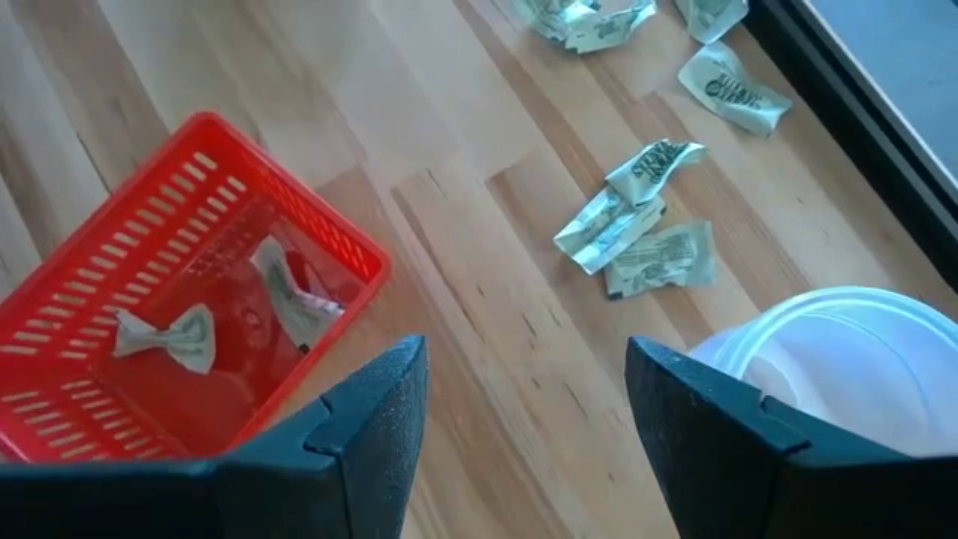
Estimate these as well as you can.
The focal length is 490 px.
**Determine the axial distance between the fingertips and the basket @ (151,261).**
Something like 12.7 centimetres.

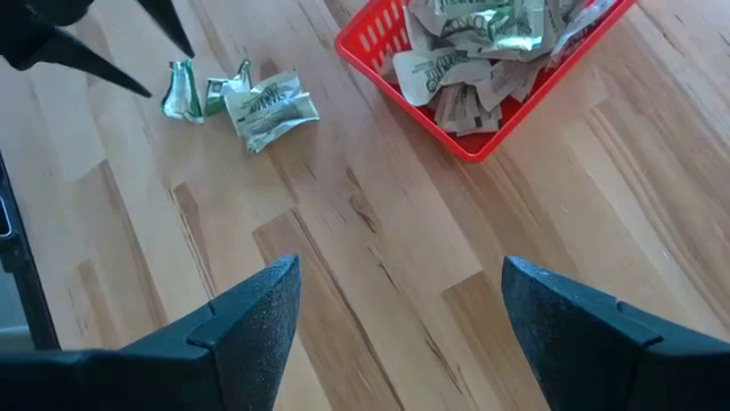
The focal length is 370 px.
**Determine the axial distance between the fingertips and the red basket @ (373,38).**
Something like 16.5 centimetres.

